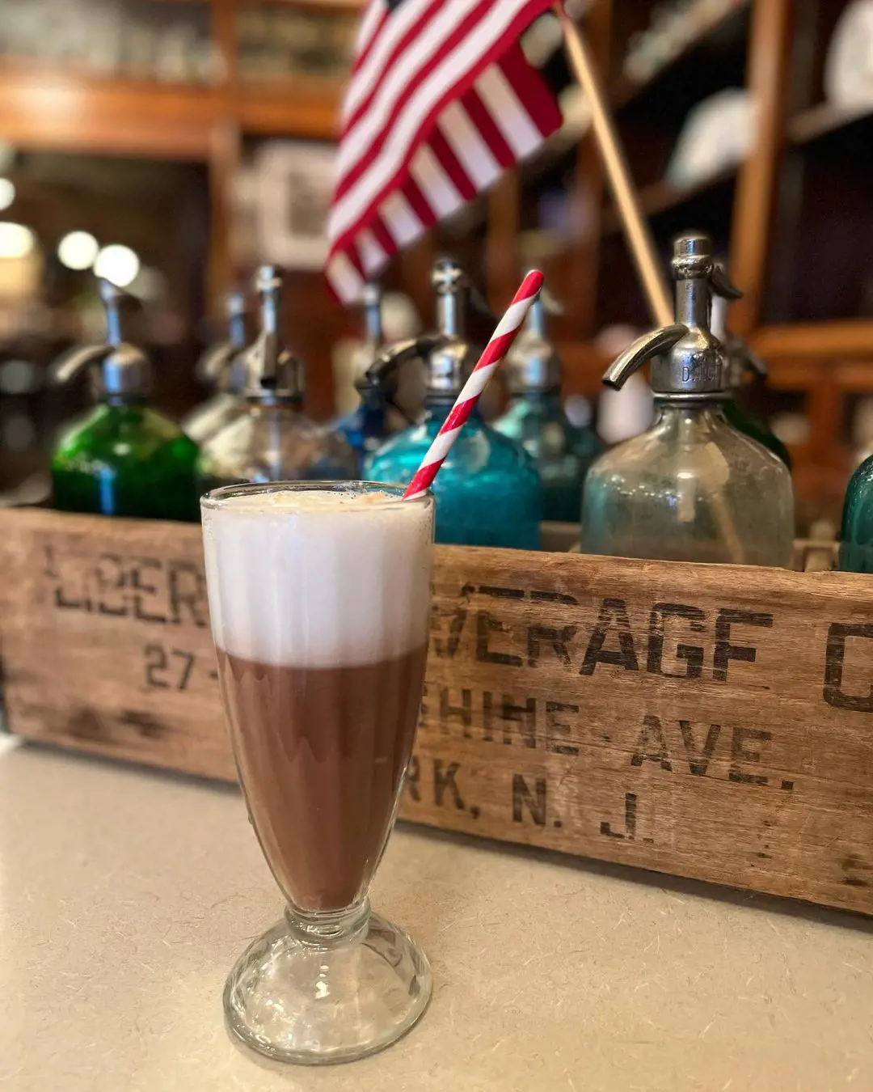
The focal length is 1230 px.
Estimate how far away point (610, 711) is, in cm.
50.5
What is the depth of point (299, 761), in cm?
45.4
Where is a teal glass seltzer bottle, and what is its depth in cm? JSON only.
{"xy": [689, 448], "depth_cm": 53.4}
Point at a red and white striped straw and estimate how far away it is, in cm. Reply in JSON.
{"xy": [474, 386], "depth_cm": 45.9}
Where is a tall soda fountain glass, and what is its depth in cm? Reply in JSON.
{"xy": [323, 748], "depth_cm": 45.1}
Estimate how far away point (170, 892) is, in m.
0.512
